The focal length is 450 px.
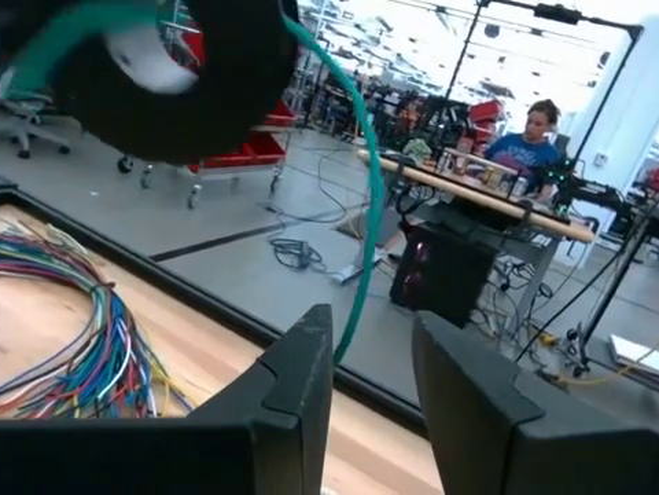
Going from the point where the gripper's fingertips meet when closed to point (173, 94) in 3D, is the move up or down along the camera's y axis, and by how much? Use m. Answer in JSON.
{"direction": "up", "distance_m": 0.068}

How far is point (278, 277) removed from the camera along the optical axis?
2464 millimetres

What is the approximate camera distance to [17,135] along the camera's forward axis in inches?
123.05

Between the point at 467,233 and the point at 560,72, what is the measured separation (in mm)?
2110

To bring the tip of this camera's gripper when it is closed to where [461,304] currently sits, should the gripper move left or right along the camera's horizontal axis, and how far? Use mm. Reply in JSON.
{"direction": "right", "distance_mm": 724}

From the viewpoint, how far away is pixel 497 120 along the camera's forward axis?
386.4 centimetres

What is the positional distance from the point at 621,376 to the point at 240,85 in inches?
113.17

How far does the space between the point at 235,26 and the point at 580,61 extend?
13.716 ft

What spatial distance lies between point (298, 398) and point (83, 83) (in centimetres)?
12.9

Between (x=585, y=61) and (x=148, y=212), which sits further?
(x=585, y=61)

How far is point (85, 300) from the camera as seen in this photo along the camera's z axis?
0.47m

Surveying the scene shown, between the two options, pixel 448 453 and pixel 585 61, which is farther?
pixel 585 61

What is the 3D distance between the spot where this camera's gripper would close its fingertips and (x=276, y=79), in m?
0.09

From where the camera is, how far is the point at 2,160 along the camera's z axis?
2850 millimetres

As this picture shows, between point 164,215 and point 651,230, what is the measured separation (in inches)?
107.25

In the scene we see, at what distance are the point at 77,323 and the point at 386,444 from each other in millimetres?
319

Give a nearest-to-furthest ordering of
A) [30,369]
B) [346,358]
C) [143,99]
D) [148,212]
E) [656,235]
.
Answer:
1. [143,99]
2. [30,369]
3. [346,358]
4. [656,235]
5. [148,212]

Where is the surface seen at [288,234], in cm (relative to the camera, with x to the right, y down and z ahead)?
(-28.6, -9.1, 316.3)

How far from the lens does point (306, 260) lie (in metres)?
2.81

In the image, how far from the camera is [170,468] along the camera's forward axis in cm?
3.5

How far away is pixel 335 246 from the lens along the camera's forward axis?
3.20m

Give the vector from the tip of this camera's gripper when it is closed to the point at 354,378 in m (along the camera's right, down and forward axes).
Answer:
(0.015, 0.115, 0.346)

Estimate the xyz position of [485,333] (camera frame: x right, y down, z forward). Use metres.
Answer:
(0.878, 0.484, 2.488)

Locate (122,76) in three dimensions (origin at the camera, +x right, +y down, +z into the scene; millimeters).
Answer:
(-64, -53, 138)

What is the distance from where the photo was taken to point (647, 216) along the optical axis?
2.21m

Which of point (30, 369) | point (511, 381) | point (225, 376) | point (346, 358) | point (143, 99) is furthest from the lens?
point (346, 358)

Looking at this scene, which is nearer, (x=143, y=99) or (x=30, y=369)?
(x=143, y=99)
